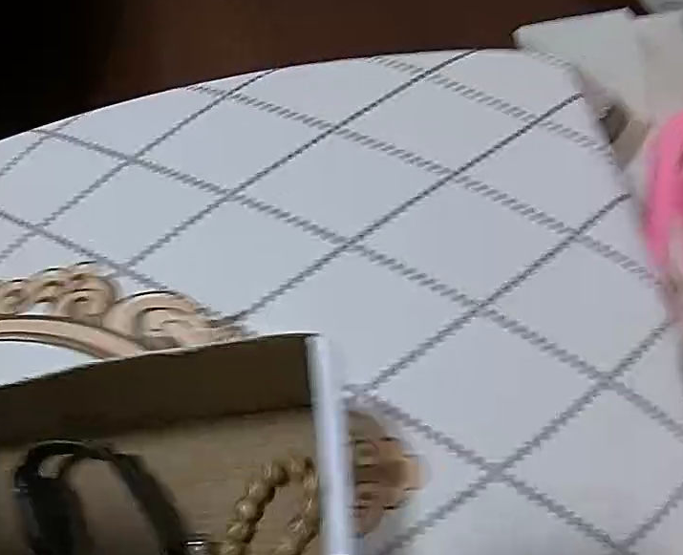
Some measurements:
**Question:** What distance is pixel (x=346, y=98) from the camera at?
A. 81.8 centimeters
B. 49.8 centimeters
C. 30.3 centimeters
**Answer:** C

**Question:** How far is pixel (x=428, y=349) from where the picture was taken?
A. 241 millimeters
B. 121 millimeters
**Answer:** A

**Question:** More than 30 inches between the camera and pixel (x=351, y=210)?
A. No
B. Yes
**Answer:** A

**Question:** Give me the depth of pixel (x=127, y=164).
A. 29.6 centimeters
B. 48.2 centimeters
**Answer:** A

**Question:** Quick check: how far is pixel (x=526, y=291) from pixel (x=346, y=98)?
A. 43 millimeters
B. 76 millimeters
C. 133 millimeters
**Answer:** C

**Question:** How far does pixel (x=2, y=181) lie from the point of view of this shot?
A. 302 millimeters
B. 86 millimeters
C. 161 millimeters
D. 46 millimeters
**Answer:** A

